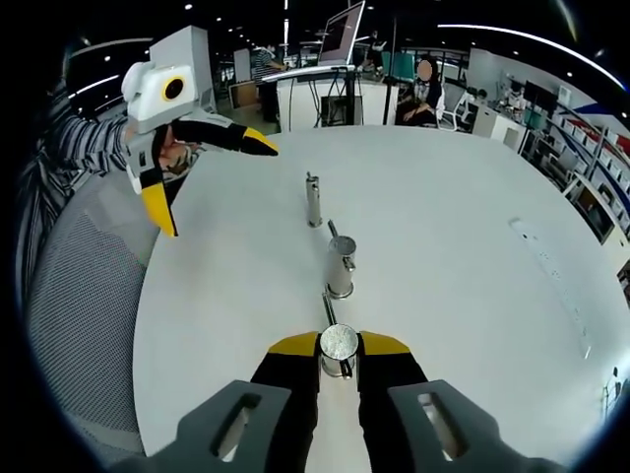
the depth at point <466, 314> (centimetres)?
The distance from the camera to point <466, 314> comes out to 16.8cm.
At what distance from the camera does point <481, 330> appear (centimetres)?
Point <481, 330> lies at roughly 15.3cm from the camera.
What distance separates point <464, 112> from the camera (centimetres)?
The distance from the camera to point <464, 112> comes out to 232.5cm.
Depth estimate for point <189, 162>, please. In centimetres, please.
The scene depth at point <189, 162> is 75.8cm.
What distance separates point <231, 324> from the camera (centimetres)?
From where the picture was taken, point <231, 324> is about 16.8cm away.
